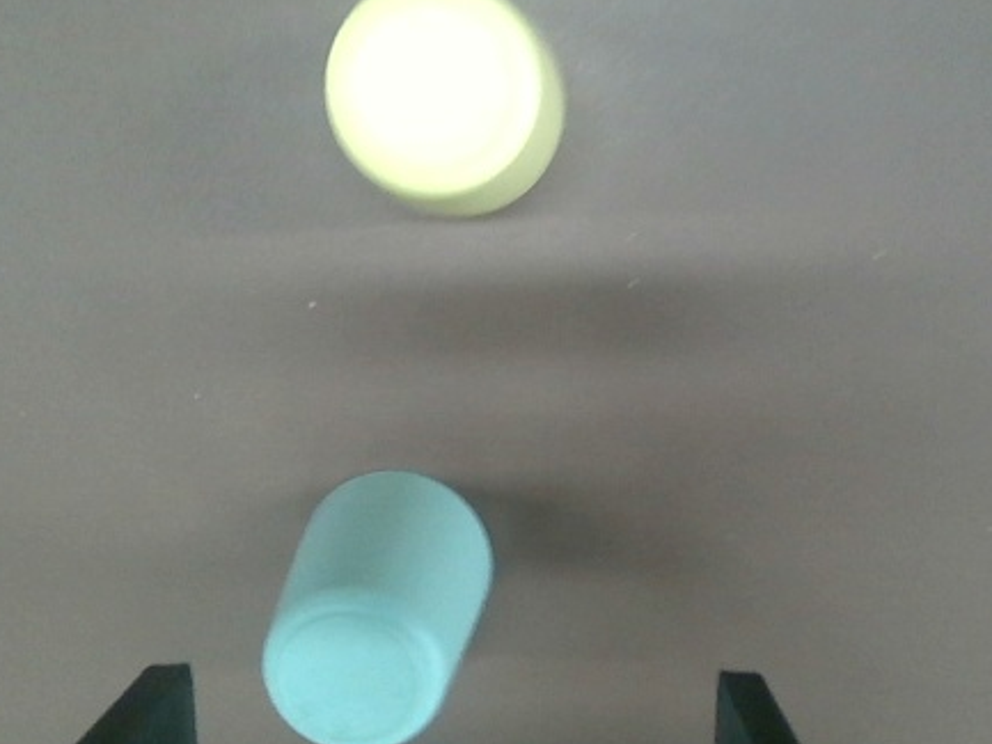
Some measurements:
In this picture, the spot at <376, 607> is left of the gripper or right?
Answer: Left
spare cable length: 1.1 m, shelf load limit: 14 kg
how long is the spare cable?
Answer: 1.1 m
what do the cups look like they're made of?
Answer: probably plastic
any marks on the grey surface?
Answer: a few tiny pale specks
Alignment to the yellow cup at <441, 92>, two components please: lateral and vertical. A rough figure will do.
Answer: 10 mm to the left, then 123 mm up
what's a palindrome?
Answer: It's a word or phrase that reads the same forwards and backwards, like "level".
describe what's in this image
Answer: Two cups, one pale yellow-green and one light blue, sit upside down on a dull grey surface, with dark gripper tips at the bottom corners.
